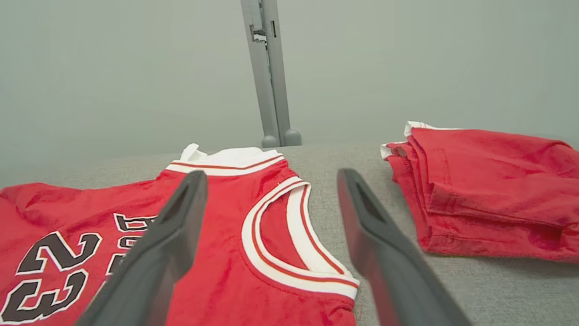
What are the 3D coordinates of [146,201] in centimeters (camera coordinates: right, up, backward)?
(-16.2, -4.4, -36.1)

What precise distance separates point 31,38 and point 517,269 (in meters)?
0.944

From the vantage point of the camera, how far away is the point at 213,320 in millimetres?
233

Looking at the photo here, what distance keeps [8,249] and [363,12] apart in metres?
0.683

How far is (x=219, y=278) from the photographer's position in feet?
0.865

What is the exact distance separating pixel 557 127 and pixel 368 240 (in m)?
0.910

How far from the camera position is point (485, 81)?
0.724 metres

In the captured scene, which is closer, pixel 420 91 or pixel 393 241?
pixel 393 241

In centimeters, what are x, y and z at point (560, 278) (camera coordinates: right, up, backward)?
(19.5, -8.4, -25.0)

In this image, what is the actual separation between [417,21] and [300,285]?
0.611 m

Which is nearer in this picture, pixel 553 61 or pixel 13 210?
pixel 13 210

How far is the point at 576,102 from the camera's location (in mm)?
745

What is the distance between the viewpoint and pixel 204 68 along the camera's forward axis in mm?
714

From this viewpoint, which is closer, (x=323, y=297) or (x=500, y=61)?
(x=323, y=297)

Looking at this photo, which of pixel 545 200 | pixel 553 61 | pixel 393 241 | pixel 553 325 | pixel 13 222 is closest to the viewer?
pixel 393 241

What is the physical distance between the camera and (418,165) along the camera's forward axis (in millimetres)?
304

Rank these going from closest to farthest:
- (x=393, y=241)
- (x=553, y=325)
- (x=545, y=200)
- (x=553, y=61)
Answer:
(x=393, y=241), (x=553, y=325), (x=545, y=200), (x=553, y=61)

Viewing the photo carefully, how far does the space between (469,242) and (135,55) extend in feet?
2.346

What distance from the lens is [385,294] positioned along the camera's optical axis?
0.075m

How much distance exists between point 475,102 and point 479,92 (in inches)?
0.92

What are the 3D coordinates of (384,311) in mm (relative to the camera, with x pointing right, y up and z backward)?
(21, -33, -76)

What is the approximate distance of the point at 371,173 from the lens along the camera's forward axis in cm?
38.8

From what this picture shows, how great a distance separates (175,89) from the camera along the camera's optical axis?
737 millimetres
